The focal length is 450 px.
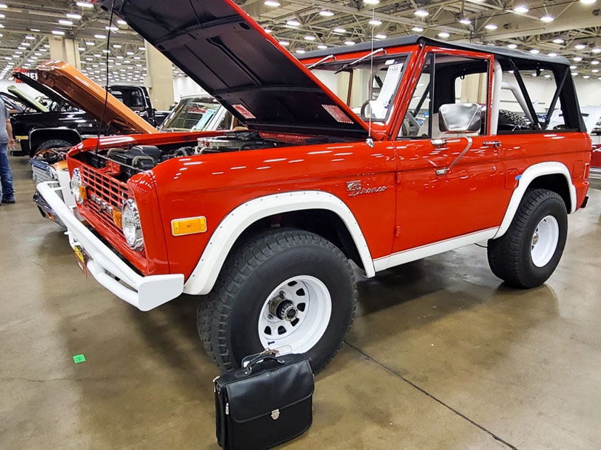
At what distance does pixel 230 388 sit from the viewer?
5.94 ft

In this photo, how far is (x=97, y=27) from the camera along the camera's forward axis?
19.4m

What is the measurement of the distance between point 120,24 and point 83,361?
18326 millimetres

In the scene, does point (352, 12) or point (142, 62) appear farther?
point (142, 62)

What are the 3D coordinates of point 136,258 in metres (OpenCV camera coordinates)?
(-0.76, 0.15, 2.08)

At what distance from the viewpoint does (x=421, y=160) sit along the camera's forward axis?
2.58 meters

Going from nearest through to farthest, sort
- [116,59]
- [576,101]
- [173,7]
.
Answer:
1. [173,7]
2. [576,101]
3. [116,59]

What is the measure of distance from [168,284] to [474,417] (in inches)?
62.4

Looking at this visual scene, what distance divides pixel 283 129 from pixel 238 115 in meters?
0.60

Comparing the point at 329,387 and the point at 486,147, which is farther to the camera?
the point at 486,147

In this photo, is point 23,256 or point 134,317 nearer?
point 134,317

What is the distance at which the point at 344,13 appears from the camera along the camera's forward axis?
16.1 metres

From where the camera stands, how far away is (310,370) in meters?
2.00

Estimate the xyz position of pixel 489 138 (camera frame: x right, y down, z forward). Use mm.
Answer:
(1258, -578, 2945)

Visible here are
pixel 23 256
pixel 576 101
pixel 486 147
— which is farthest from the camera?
pixel 23 256

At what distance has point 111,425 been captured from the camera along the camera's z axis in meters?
2.13

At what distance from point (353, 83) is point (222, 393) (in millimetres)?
2470

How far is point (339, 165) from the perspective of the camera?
226cm

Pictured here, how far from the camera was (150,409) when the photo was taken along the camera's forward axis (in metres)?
2.24

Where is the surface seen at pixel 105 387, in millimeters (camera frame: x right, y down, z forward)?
(-1058, 884, 2427)

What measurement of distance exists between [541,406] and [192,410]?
1760 mm

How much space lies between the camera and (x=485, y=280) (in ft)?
12.9

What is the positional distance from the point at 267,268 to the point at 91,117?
486 centimetres
